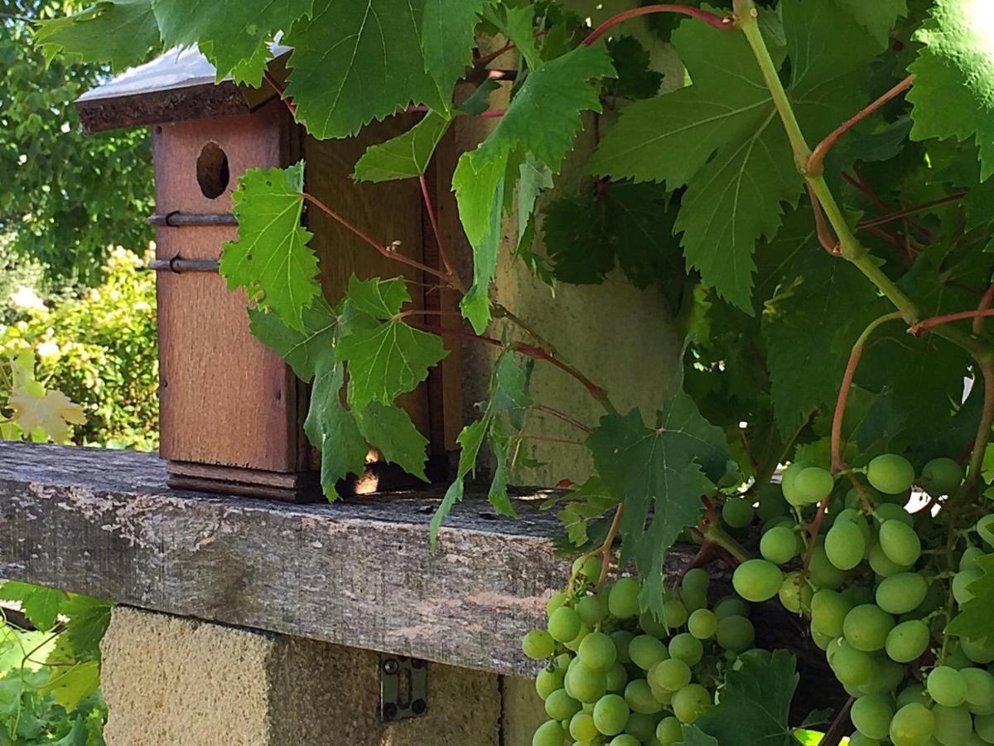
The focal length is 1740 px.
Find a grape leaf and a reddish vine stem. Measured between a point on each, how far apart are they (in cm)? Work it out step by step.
Grape leaf: pixel (512, 145), depth ~ 74.4 cm
Reddish vine stem: pixel (848, 385), depth ~ 78.2 cm
Offset across the image ~ 18.2 cm
Depth offset = 78.2 - 74.4 = 3.8 cm
Straight-line distance = sqrt(offset across the image**2 + depth offset**2) = sqrt(18.2**2 + 3.8**2) = 18.6 cm
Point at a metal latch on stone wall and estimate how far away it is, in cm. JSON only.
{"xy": [402, 687], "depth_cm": 115.7}
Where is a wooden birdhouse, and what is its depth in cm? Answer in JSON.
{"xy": [212, 320], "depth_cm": 115.6}
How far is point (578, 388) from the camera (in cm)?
120.7
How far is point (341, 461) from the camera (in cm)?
100.3
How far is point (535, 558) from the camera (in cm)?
96.1
